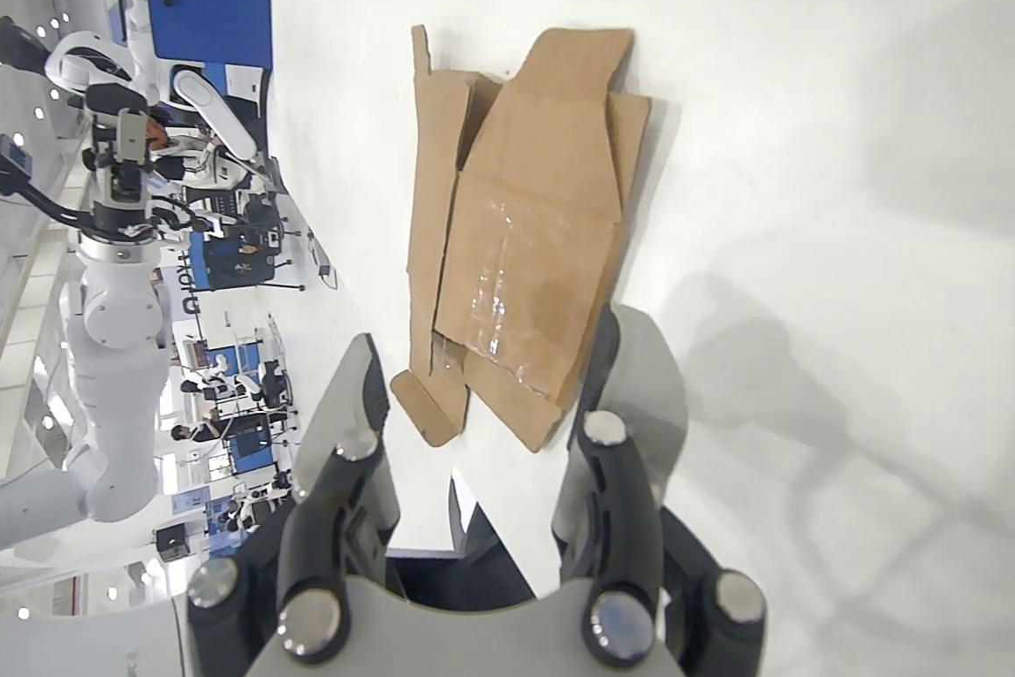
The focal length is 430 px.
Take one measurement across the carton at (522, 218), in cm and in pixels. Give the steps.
Physical size ≈ 16.4 cm
Edges: (510, 428), (532, 48)
Size in the image = √((532 - 510)² + (428 - 48)²) = 381 px
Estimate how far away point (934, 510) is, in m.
0.09
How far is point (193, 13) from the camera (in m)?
1.04
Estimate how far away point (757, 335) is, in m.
0.11
